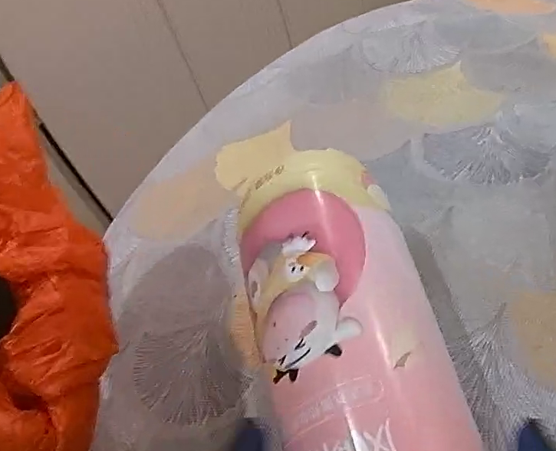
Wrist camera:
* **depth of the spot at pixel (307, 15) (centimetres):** 130.1
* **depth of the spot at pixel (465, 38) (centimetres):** 24.0
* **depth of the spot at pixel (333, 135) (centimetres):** 21.6
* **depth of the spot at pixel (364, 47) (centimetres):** 26.2
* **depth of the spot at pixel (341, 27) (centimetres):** 29.0
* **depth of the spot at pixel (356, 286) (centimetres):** 10.1
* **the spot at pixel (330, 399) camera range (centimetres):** 8.9
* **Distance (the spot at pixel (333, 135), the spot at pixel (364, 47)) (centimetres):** 8.2
